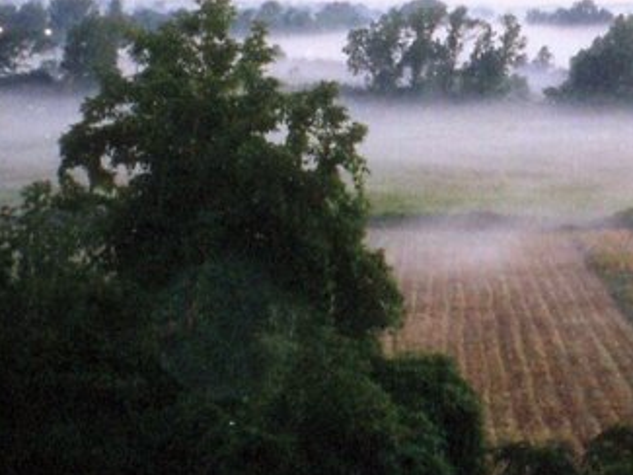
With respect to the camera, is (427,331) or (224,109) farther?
(427,331)

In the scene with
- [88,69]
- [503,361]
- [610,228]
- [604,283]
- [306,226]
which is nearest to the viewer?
[306,226]

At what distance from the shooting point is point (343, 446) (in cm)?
2656

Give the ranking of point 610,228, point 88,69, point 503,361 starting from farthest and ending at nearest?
point 610,228
point 503,361
point 88,69

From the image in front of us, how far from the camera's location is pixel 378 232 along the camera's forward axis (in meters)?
55.4

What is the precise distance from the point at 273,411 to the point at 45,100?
1750 cm

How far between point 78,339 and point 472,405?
33.2ft

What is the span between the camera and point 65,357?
25.7 m

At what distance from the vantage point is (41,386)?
995 inches

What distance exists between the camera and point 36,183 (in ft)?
94.0

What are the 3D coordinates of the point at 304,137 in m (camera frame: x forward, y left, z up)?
(27.55, 0.22, 1.99)

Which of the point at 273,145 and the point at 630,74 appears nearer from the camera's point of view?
the point at 273,145

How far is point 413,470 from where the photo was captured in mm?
27597

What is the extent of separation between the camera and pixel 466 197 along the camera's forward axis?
5919cm

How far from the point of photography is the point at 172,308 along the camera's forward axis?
26715 millimetres

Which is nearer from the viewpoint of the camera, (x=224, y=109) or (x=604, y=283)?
(x=224, y=109)

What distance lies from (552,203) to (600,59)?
9.66m

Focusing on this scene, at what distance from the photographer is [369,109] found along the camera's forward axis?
52.4m

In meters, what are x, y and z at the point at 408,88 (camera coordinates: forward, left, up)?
(55.47, -3.70, 5.99)

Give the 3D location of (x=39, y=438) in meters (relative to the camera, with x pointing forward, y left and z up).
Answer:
(24.68, 4.79, -3.50)

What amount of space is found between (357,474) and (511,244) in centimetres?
3020

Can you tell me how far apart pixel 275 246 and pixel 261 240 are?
0.30 m

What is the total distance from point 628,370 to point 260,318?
659 inches
